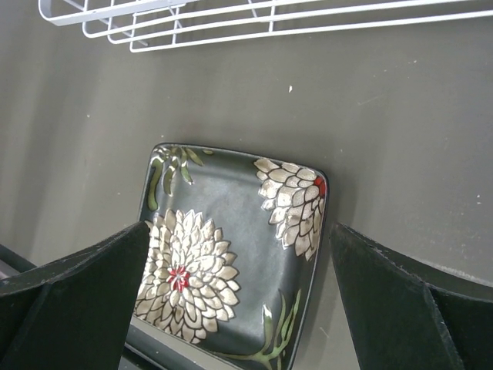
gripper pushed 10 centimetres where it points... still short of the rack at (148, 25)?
yes

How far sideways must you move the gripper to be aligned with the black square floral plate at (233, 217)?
It's 0.9 centimetres to the left.

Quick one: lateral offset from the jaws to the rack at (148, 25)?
About 10.7 centimetres to the left.

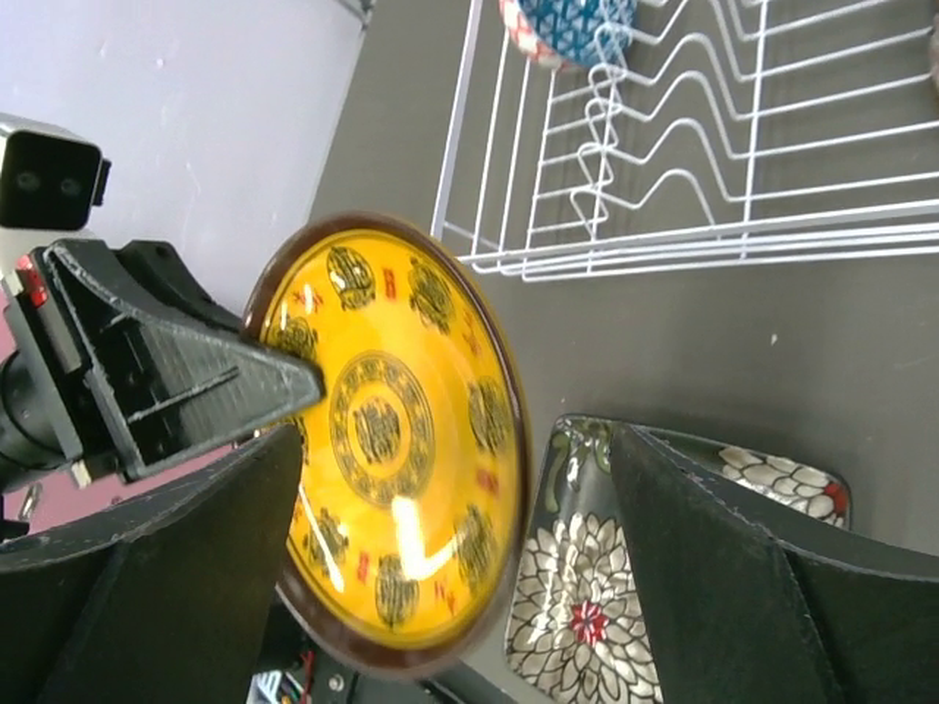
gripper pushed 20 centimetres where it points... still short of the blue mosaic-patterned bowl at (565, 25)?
yes

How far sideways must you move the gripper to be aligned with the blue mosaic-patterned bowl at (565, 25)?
It's 7.5 centimetres to the right.

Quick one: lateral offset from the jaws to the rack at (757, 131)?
About 20.2 centimetres to the right.

